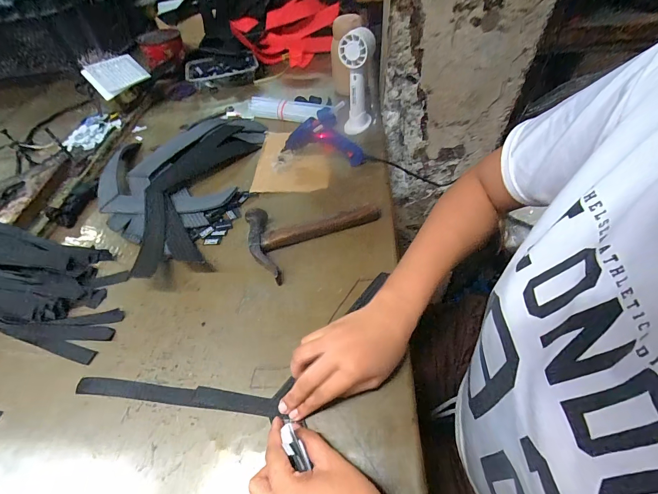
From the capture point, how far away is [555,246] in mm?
243

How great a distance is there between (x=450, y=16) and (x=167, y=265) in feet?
1.69

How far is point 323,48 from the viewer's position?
2.755ft

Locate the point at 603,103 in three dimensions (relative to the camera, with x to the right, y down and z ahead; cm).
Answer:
(21.0, -11.0, 24.6)

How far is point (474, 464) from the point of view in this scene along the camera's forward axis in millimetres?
338

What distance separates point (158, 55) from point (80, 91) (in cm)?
23.3

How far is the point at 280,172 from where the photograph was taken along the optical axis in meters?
0.55

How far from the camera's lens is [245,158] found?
0.60 m

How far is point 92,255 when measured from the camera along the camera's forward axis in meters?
0.47

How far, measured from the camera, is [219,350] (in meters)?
0.37

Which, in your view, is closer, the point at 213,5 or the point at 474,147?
the point at 474,147

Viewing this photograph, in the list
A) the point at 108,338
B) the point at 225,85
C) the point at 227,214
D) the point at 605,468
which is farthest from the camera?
the point at 225,85

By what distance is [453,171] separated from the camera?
2.095 ft

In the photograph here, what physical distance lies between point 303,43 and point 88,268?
0.74 meters

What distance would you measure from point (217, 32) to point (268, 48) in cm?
18.1

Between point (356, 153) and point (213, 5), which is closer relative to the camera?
point (356, 153)

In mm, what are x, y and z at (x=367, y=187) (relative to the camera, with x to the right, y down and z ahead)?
(62, -97, 520)

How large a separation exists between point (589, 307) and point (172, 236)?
0.48 meters

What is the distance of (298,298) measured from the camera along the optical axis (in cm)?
40.1

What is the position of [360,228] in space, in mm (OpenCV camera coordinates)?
(46, -27, 469)

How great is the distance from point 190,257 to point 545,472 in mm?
434

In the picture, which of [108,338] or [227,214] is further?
[227,214]

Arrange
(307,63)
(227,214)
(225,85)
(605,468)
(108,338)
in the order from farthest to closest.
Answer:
(307,63) → (225,85) → (227,214) → (108,338) → (605,468)
